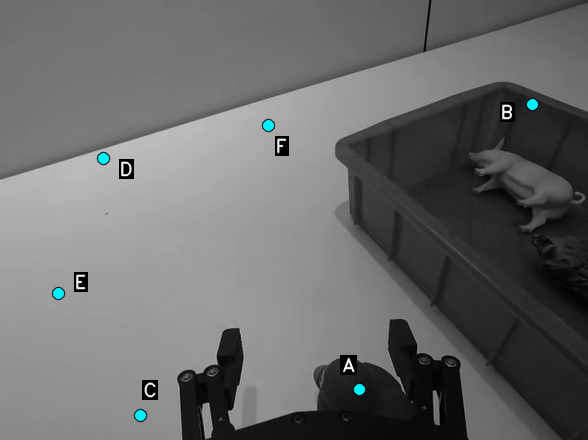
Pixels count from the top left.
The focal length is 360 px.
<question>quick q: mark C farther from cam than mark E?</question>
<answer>no</answer>
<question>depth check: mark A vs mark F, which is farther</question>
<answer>mark F</answer>
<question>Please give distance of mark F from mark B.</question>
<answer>26.5 cm</answer>
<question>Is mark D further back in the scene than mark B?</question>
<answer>yes</answer>
